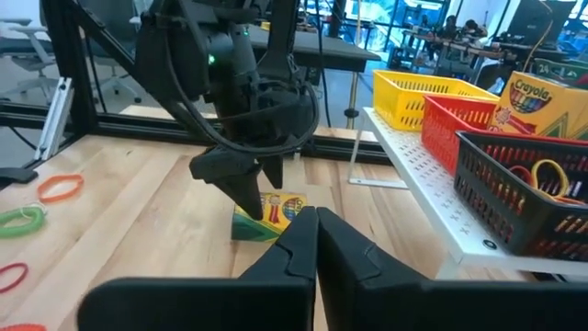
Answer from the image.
What's the distance from my viewpoint to pixel (x=36, y=282)?
Answer:
29.2 cm
Find the distance between pixel (x=130, y=196) and the camera.
Answer:
42.8 cm
So how far away from us is pixel (x=342, y=198) in this picture?
Answer:
49.0 cm
Which of these two is further from the camera: pixel (x=178, y=249), pixel (x=502, y=202)?
Answer:
pixel (x=178, y=249)
distance from camera to pixel (x=440, y=164)?
Answer:
32.2 cm
What's the z-distance of pixel (x=19, y=268) from the camera?
Answer:
30.3 cm
In three-dimensional space, how far apart are pixel (x=130, y=196) and pixel (x=342, y=198)?
Answer:
32.1 cm
How far from pixel (x=502, y=202) is pixel (x=440, y=164)?
Answer:
12.2 cm
